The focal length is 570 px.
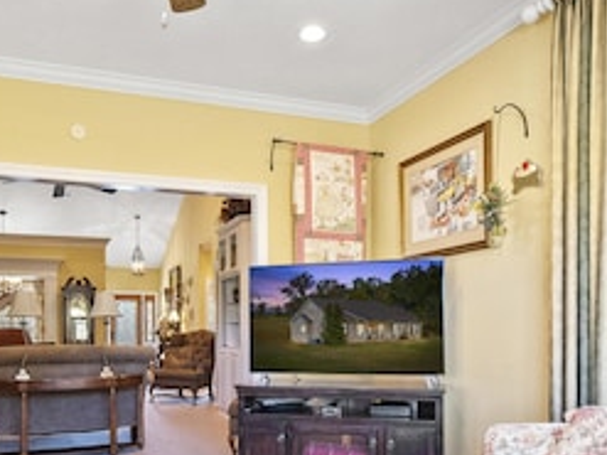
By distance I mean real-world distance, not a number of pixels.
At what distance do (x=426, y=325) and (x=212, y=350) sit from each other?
5005 mm

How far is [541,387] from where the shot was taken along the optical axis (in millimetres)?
2958

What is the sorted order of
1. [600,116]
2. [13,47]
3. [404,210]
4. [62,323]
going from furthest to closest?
[62,323], [404,210], [13,47], [600,116]

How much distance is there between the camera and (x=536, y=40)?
3.31 metres

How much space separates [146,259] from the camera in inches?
485

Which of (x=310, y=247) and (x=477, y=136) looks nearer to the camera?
(x=477, y=136)

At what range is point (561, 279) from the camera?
2.79m

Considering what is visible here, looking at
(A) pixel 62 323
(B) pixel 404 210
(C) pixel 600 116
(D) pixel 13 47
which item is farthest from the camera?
(A) pixel 62 323

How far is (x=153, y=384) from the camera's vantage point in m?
8.06

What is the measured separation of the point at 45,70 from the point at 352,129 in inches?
89.7

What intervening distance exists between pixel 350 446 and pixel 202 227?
618 cm

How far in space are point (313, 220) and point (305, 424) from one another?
161 cm

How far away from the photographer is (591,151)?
8.99 ft

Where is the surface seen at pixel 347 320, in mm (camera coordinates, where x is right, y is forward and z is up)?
(261, 3575, -626)

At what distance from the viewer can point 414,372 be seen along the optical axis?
3.42 m

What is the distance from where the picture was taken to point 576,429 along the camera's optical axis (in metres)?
2.05

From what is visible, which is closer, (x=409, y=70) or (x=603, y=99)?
(x=603, y=99)

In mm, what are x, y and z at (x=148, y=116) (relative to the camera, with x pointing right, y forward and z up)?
(-1118, 4144, 724)

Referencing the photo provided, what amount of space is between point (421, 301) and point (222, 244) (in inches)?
170

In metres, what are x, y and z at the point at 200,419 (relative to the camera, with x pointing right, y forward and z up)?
(-1.29, 6.58, -2.39)

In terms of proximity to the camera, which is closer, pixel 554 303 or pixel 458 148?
pixel 554 303

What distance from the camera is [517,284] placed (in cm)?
321

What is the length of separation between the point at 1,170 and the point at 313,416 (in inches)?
101
